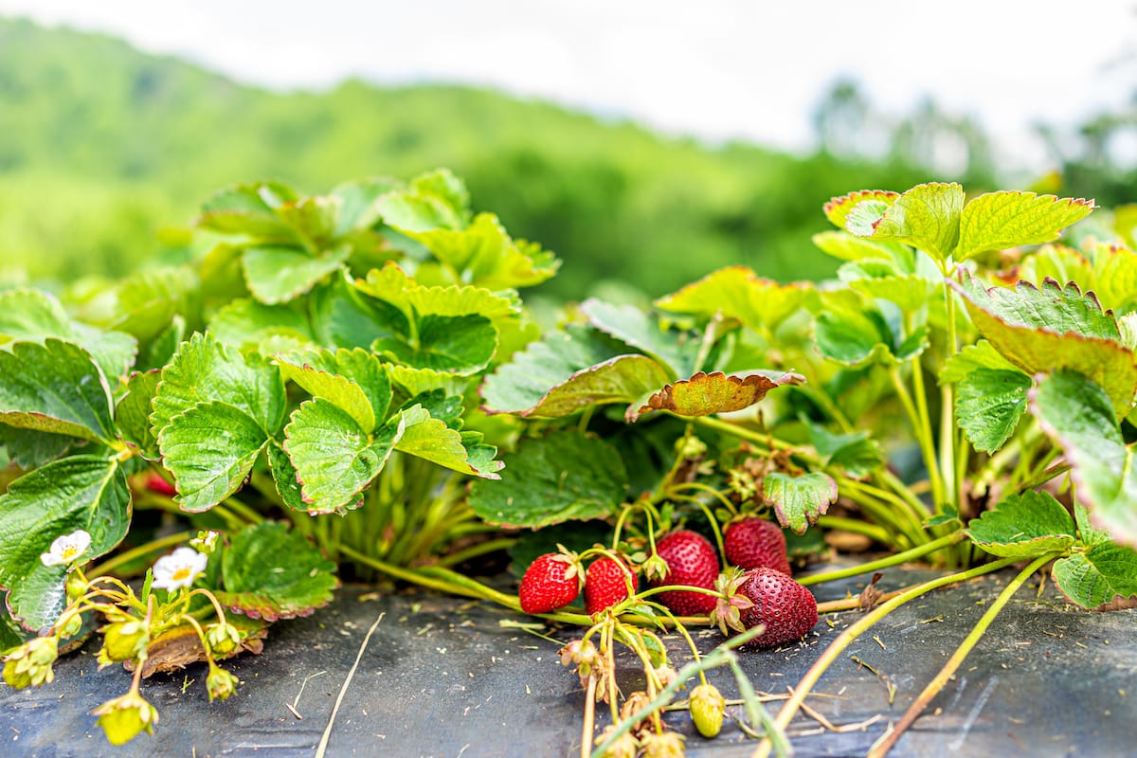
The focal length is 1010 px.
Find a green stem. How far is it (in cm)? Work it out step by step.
Location: (883, 560)
Endpoints: (798, 583), (965, 536)
Size in pixels = √((965 − 798)² + (583 − 536)²) = 173 px
Real size ≈ 6.7 cm
Distance = focal length × real size / size in pixels = 1010 × 6.7 / 173 = 39.1 cm
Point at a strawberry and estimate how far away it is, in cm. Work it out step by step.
Location: (767, 607)
Endpoints: (720, 600), (817, 617)
Size in pixels = √((817 − 720)² + (617 − 600)²) = 98 px
Real size ≈ 3.4 cm
Distance = focal length × real size / size in pixels = 1010 × 3.4 / 98 = 35.0 cm
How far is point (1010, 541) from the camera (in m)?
0.347
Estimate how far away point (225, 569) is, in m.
0.388
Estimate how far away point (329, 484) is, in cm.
34.0
